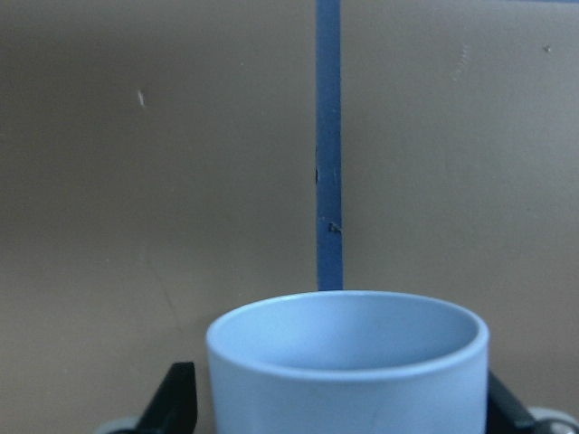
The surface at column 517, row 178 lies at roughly 0.172 meters from the camera.
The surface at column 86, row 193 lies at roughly 0.163 meters from the camera.
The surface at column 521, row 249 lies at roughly 0.170 meters from the camera.
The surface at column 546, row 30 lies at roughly 0.176 meters from the camera.
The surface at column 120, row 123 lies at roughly 0.165 meters from the camera.
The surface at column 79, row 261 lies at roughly 0.162 meters from the camera.
